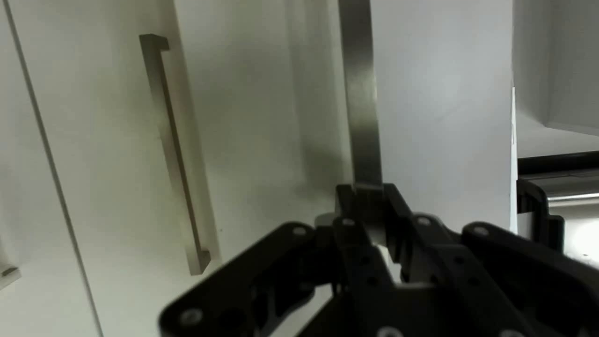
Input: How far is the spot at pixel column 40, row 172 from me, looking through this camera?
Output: Approx. 36.2 cm
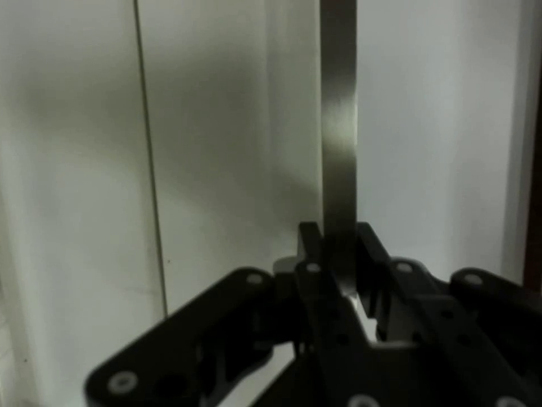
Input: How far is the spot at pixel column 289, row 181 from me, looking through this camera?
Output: Approx. 17.7 cm
